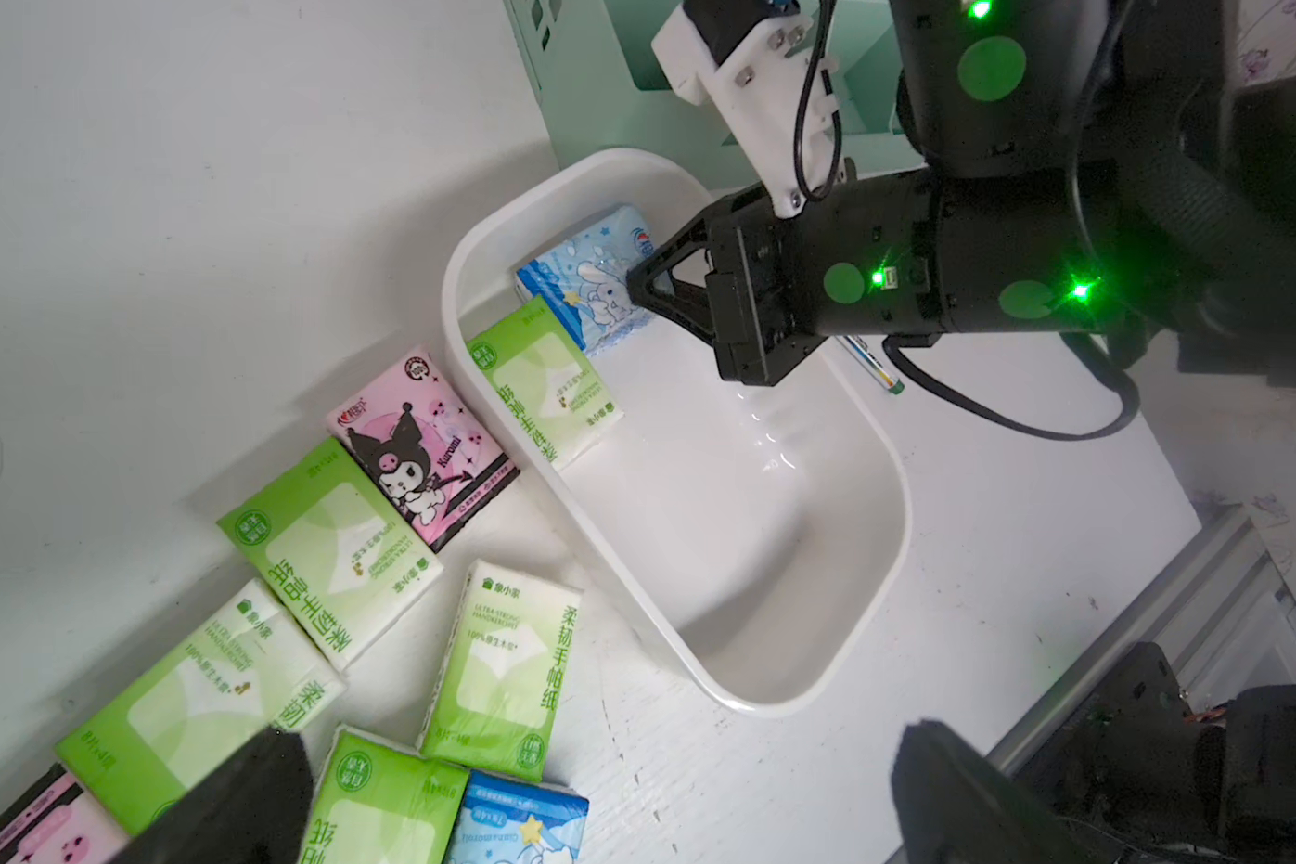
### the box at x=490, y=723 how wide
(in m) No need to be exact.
0.05 m

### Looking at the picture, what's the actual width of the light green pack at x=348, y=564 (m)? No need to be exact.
0.07 m

